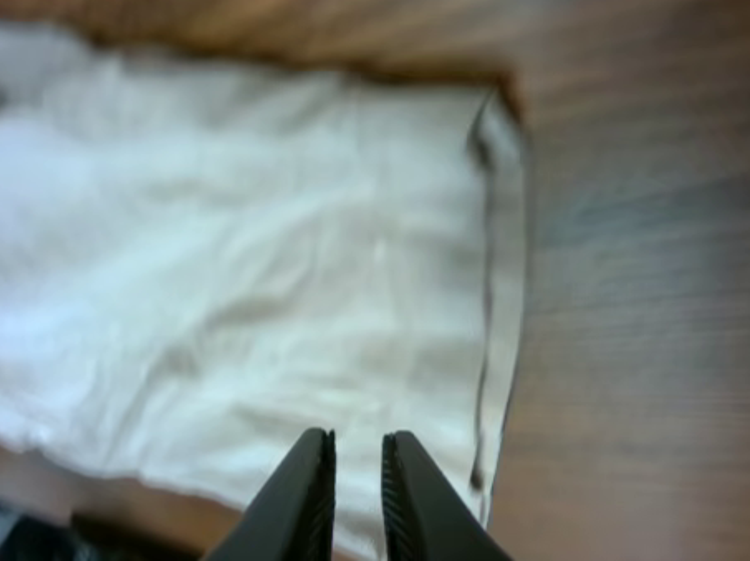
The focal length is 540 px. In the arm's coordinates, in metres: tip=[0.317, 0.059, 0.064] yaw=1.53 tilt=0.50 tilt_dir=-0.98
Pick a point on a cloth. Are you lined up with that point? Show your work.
Cloth: pixel (174, 265)
Going straight down, the gripper lands at: (466, 230)
Error right in the image ≈ -0.112 m
Error up in the image ≈ -0.054 m
Image right, in the arm's axes = (cos(yaw), sin(yaw)) = (cos(1.53), sin(1.53)) = (0.041, 0.999)
Image up, in the arm's axes = (-sin(yaw), cos(yaw)) = (-0.999, 0.041)
Move = error right * image right + error up * image up = -0.112 * (0.041, 0.999) + (-0.054) * (-0.999, 0.041) = (0.049, -0.114) m
Goal = tip + move = (0.317, 0.059) + (0.049, -0.114) = (0.366, -0.055) m
Distance to move = sqrt(0.049^2 + (-0.114)^2) = 0.124 m
Lined up (within 0.02 m)? 0.124 >= 0.02, so no
